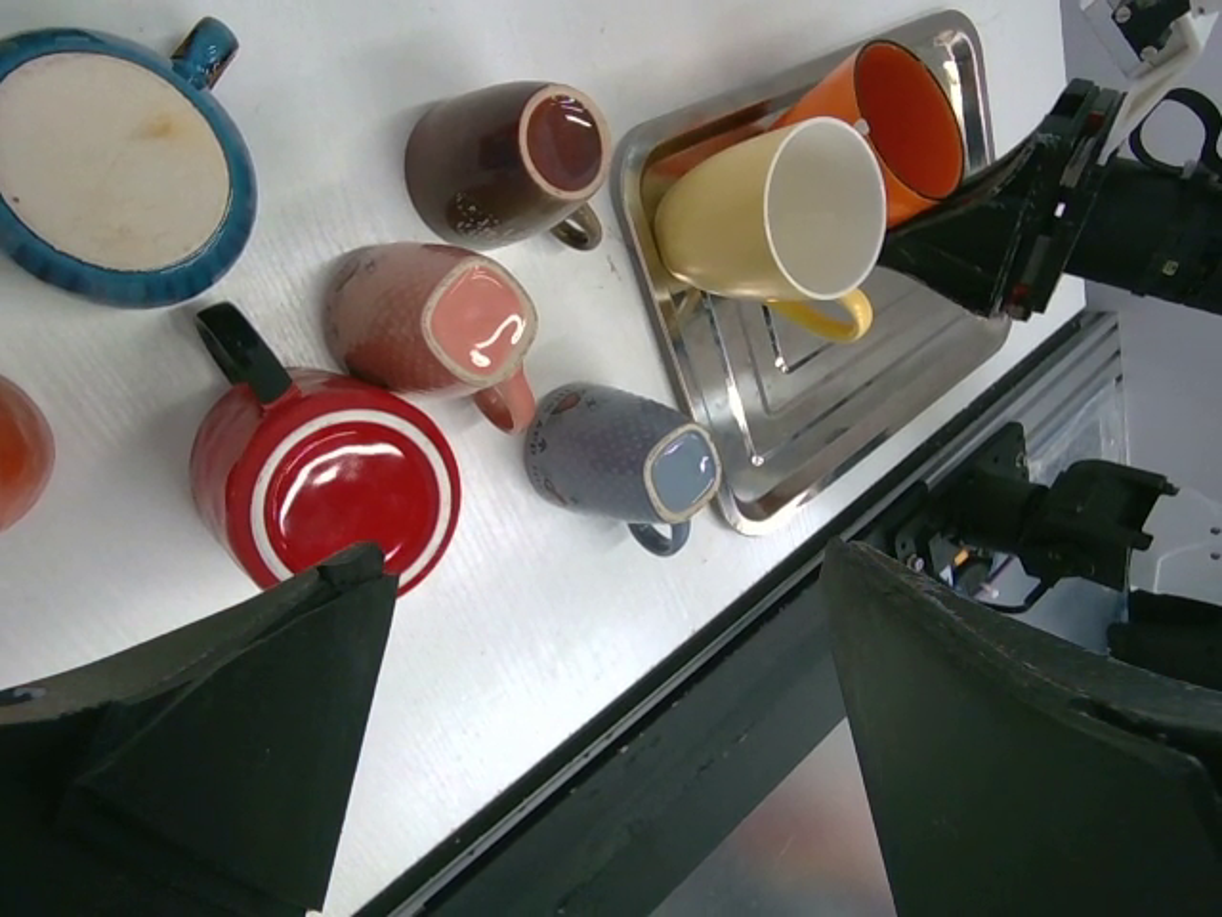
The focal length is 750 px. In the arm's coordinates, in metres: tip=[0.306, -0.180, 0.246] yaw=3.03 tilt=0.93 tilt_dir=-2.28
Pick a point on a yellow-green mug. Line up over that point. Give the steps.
Yellow-green mug: at (760, 199)
Spot straight below the gripper: (368, 467)
Offset right in the image ≈ 0.170 m
Offset up in the image ≈ 0.105 m
Image right, in the arm's axes = (cos(yaw), sin(yaw)) = (cos(3.03), sin(3.03)) = (-0.994, 0.111)
Image up, in the arm's axes = (-sin(yaw), cos(yaw)) = (-0.111, -0.994)
Move = offset right · image right + offset up · image up = 0.170 · (-0.994, 0.111) + 0.105 · (-0.111, -0.994) = (-0.181, -0.085) m
Target = tip + move = (0.306, -0.180) + (-0.181, -0.085) = (0.125, -0.265) m
Length of the move = √((-0.181)² + (-0.085)²) = 0.200 m
Lined up before moving (within 0.02 m)? 0.200 ≥ 0.02, so no
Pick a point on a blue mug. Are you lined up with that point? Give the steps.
Blue mug: at (125, 163)
Spot straight below the gripper: (368, 467)
Offset right in the image ≈ -0.062 m
Offset up in the image ≈ 0.097 m
Image right, in the arm's axes = (cos(yaw), sin(yaw)) = (cos(3.03), sin(3.03)) = (-0.994, 0.111)
Image up, in the arm's axes = (-sin(yaw), cos(yaw)) = (-0.111, -0.994)
Move = offset right · image right + offset up · image up = -0.062 · (-0.994, 0.111) + 0.097 · (-0.111, -0.994) = (0.051, -0.103) m
Target = tip + move = (0.306, -0.180) + (0.051, -0.103) = (0.357, -0.283) m
Length of the move = √(0.051² + (-0.103)²) = 0.115 m
Lined up (within 0.02 m)? 0.115 ≥ 0.02, so no
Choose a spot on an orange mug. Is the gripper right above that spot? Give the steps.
Orange mug: at (884, 90)
Spot straight below the gripper: (368, 467)
Offset right in the image ≈ 0.280 m
Offset up in the image ≈ 0.175 m
Image right, in the arm's axes = (cos(yaw), sin(yaw)) = (cos(3.03), sin(3.03)) = (-0.994, 0.111)
Image up, in the arm's axes = (-sin(yaw), cos(yaw)) = (-0.111, -0.994)
Move = offset right · image right + offset up · image up = 0.280 · (-0.994, 0.111) + 0.175 · (-0.111, -0.994) = (-0.298, -0.143) m
Target = tip + move = (0.306, -0.180) + (-0.298, -0.143) = (0.008, -0.323) m
Length of the move = √((-0.298)² + (-0.143)²) = 0.331 m
Lined up (within 0.02 m)? 0.331 ≥ 0.02, so no
